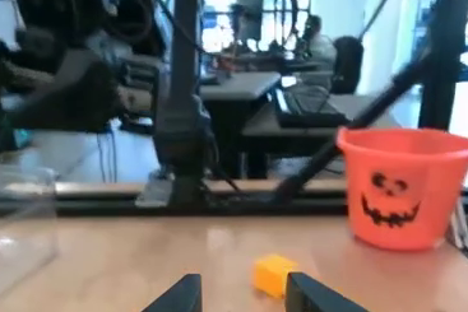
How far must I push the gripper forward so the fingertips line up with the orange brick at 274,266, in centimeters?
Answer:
29.8 centimeters in the pointing direction.
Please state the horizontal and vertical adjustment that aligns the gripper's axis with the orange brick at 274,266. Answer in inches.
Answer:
You'd move 2.5 inches right and 5.8 inches down.
